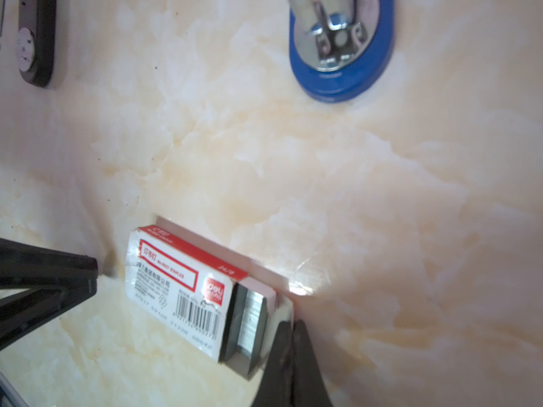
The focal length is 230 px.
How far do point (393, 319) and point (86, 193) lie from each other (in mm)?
202

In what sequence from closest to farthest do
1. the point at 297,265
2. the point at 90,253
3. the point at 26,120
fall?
the point at 297,265 < the point at 90,253 < the point at 26,120

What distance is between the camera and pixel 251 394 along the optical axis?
11.1cm

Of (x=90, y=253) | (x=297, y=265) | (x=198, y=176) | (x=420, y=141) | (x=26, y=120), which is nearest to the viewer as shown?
(x=420, y=141)

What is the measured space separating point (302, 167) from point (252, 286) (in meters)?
0.052

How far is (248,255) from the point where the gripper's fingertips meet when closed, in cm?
3.6

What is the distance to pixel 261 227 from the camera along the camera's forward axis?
0.104 meters

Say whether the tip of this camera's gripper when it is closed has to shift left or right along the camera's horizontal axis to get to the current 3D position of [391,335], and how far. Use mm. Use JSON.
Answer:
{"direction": "right", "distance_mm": 37}

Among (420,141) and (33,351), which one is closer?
(420,141)

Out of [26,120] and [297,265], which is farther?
[26,120]

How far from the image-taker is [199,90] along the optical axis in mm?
118

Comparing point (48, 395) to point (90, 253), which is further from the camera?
point (48, 395)

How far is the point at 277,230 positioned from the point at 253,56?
0.073 meters

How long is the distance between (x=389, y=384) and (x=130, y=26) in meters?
0.212

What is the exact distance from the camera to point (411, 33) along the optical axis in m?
0.072

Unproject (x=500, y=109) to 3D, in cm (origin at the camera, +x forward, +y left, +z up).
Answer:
(6.2, -6.8, 2.6)

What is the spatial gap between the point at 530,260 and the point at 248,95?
0.374 feet

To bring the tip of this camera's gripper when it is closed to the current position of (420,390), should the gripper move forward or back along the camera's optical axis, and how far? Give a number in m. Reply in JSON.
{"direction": "back", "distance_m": 0.018}

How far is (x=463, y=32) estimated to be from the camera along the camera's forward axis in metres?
0.066

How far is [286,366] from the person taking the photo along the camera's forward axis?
0.070 m

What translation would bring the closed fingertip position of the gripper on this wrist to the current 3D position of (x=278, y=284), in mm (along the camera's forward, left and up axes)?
(7, 4, 17)

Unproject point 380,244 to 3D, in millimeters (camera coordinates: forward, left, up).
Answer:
(80, -40, -14)

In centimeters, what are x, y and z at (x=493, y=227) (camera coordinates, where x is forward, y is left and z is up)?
(6.4, -6.8, -0.7)

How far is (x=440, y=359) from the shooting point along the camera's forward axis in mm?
72

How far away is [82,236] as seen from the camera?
178 millimetres

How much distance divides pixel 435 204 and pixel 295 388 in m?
0.068

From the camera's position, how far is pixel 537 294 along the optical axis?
0.060 meters
